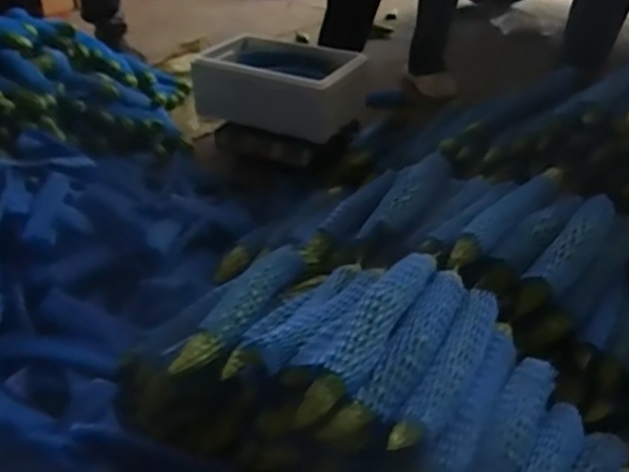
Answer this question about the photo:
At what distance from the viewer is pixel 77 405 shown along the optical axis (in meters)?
0.902

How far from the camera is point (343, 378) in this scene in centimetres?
67.4

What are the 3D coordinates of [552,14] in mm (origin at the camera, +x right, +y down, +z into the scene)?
(983, -914, 2573)

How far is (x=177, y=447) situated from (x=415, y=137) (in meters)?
0.855

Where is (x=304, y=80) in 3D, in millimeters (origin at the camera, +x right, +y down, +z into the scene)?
(-23, -355, 1422)

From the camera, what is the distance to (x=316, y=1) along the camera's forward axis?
2.752 m

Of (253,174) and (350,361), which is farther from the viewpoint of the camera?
(253,174)

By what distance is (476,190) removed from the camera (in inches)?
41.35

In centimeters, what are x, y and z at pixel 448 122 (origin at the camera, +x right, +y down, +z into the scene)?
(29.3, -24.8, 136.3)

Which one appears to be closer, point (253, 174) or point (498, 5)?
point (253, 174)

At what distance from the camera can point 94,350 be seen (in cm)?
100.2

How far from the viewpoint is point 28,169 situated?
126.2 centimetres

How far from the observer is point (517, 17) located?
2.500 m

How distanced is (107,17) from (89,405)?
160.4 centimetres

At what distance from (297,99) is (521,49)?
1.330 m

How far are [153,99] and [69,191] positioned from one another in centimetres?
66.1

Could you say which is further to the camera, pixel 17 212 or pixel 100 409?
pixel 17 212

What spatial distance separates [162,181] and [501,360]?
88.2 cm

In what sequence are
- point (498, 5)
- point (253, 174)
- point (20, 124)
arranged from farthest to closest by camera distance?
point (498, 5) > point (253, 174) > point (20, 124)

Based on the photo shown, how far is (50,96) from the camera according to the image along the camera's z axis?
1418mm

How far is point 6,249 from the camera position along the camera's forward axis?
107.9 cm

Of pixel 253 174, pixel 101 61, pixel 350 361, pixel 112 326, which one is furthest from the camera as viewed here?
pixel 101 61

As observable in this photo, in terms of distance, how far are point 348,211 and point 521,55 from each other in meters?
1.647
